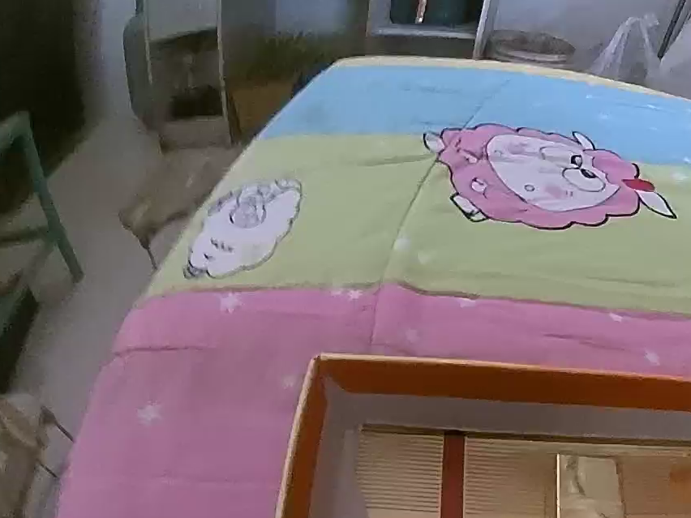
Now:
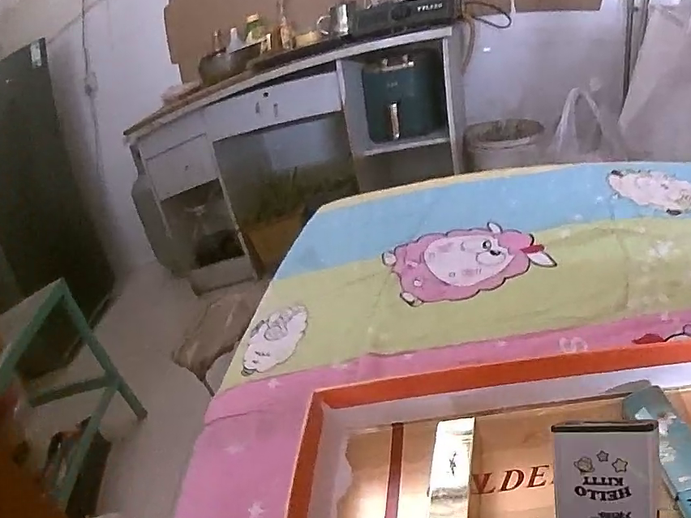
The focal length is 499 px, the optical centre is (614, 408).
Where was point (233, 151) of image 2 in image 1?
[241, 1]
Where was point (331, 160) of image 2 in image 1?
[341, 32]
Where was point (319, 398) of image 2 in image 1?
[325, 370]
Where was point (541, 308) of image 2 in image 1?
[664, 276]
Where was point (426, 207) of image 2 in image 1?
[486, 91]
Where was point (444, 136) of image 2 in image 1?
[470, 32]
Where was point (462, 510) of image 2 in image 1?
out of view
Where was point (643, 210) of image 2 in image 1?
out of view
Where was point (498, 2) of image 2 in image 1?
out of view
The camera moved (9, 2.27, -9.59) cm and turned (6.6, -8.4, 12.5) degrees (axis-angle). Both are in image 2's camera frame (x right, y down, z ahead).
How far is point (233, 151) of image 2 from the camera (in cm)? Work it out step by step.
Match in image 1: (241, 1)
Lens distortion: too large to triangulate
Depth by eye ≈ 115.1 cm
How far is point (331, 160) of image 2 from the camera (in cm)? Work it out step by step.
Match in image 1: (341, 32)
Lens distortion: too large to triangulate
Depth by eye ≈ 145.0 cm
